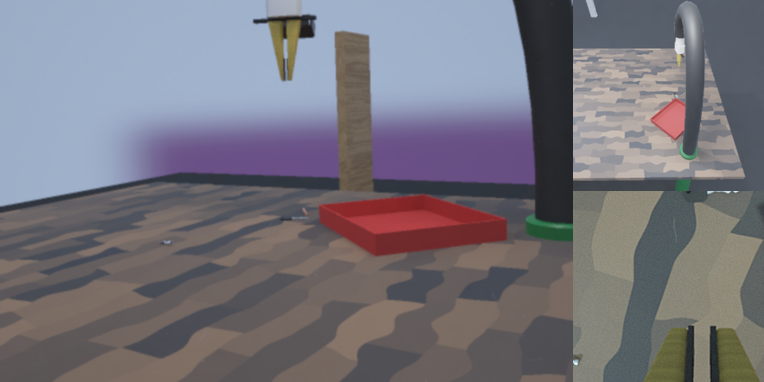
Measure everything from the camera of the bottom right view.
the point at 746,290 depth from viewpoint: 13.2 in
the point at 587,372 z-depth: 15.7 in
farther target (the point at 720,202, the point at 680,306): the point at 680,306
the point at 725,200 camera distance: 11.8 in
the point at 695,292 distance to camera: 13.4 in
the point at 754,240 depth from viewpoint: 12.3 in
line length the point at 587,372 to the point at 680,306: 5.2 in
